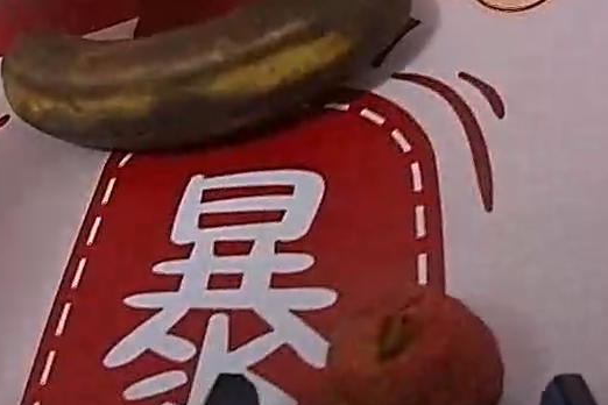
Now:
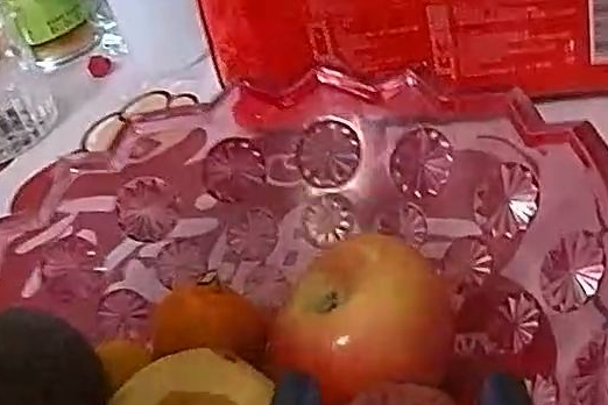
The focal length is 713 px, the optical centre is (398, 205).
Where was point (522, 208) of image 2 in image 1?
out of view
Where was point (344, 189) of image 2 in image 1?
out of view
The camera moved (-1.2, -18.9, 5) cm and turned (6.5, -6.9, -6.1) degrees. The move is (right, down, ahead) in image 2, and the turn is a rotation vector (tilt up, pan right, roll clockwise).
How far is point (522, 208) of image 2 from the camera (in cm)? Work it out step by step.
Match in image 1: out of view, so can't triangulate
Depth by eye ≈ 26.4 cm
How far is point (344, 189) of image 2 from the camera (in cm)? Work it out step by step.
Match in image 1: out of view, so can't triangulate
Depth by eye ≈ 30.8 cm
